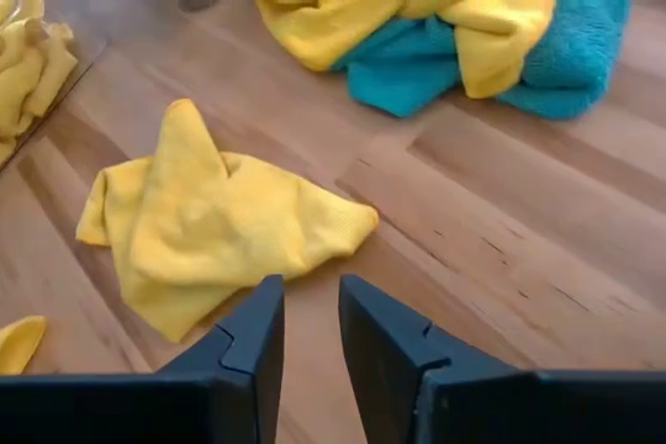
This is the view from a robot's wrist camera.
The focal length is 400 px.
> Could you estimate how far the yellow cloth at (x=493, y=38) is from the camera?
Around 229 millimetres.
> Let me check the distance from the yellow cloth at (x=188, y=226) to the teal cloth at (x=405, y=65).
Around 181 millimetres.
